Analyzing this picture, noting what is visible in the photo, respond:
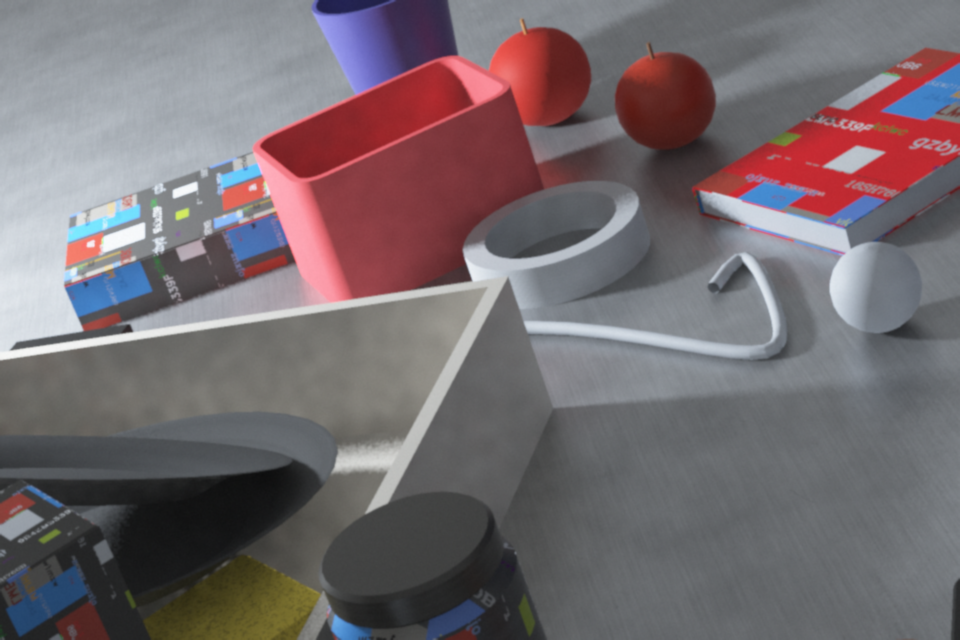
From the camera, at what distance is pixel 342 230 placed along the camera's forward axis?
1217mm

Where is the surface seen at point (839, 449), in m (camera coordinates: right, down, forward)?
(0.157, 0.057, 0.958)

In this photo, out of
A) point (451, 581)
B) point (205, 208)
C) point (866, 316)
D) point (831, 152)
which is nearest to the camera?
point (451, 581)

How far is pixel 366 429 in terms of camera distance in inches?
43.25

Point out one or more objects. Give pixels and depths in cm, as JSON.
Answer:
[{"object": "book", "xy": [851, 162], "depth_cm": 117.0}]

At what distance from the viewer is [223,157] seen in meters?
1.539

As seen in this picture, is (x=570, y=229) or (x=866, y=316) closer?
(x=866, y=316)

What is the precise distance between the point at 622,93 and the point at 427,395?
0.959 ft

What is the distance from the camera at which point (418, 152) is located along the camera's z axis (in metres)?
1.220

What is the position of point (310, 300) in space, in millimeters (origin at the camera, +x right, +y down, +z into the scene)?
(-99, -11, 1275)

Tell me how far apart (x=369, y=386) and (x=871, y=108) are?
34.3 centimetres

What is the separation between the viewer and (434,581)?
0.774 metres

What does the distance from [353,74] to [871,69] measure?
13.16 inches

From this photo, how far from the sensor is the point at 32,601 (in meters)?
0.661

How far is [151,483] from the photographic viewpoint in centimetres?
92.0

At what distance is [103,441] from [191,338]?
0.068 metres

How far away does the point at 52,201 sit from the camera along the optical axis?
1.569m
